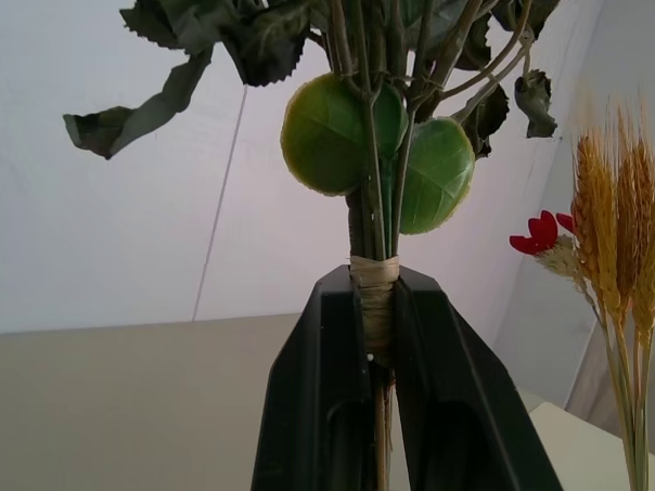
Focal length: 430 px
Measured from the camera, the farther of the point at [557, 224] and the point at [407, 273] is the point at [557, 224].
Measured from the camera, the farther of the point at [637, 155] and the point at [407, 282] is the point at [637, 155].
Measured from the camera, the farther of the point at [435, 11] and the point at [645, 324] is the point at [645, 324].
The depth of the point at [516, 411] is 62 millimeters.
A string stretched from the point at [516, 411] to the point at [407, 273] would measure 38 millimeters.
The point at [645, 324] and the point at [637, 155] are 75 millimeters apart.
